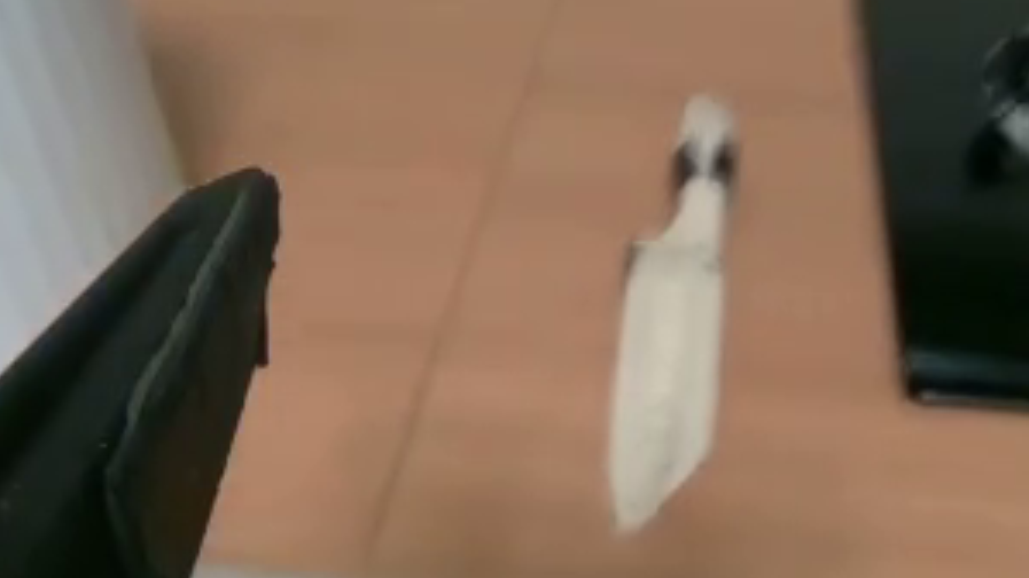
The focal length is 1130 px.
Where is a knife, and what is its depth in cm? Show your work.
Pixel: (672, 290)
Edge pixels: (624, 310), (720, 320)
Apparent span = sqrt((720 - 624)^2 + (320 - 310)^2) = 97 px
Real span ≈ 4.0 cm
Depth = focal length * real span / apparent span = 1130 * 4.0 / 97 = 46.6 cm
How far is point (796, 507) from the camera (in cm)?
41.6
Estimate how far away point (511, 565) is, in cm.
40.4
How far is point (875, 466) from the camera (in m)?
0.427
